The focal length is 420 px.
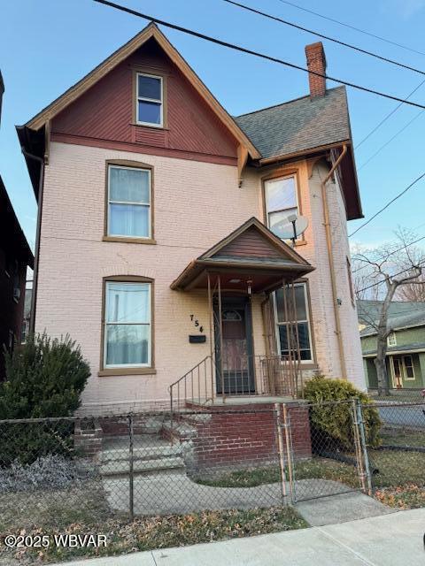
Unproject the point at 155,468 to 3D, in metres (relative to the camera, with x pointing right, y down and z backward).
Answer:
(-0.87, 2.82, -6.35)

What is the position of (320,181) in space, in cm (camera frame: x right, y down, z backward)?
(283, -265, -1088)

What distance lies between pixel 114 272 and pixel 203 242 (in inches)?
89.7

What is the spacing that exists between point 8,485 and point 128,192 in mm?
6628

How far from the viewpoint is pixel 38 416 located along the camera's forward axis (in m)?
6.66

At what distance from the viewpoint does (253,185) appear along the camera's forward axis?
1112 centimetres

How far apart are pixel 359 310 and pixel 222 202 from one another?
2937cm

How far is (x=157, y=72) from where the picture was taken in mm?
10891

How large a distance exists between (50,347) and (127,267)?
2414 millimetres

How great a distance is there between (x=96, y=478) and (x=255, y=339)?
4897 millimetres

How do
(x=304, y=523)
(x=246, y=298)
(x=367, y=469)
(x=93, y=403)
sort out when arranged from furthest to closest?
1. (x=246, y=298)
2. (x=93, y=403)
3. (x=367, y=469)
4. (x=304, y=523)

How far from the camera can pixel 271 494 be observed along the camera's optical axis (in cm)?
552

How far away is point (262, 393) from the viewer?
945 cm

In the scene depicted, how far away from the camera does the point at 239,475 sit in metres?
6.65

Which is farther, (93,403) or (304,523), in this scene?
(93,403)

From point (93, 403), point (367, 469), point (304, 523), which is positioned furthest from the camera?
point (93, 403)

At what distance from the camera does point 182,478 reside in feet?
20.4

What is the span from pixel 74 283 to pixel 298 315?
522 cm

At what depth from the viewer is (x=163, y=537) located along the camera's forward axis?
421cm

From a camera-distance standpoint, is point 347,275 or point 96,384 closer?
point 96,384

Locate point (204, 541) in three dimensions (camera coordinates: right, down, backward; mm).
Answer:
(-84, 2589, -4168)

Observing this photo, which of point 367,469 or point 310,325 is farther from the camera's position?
point 310,325

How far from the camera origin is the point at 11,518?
4.65 meters
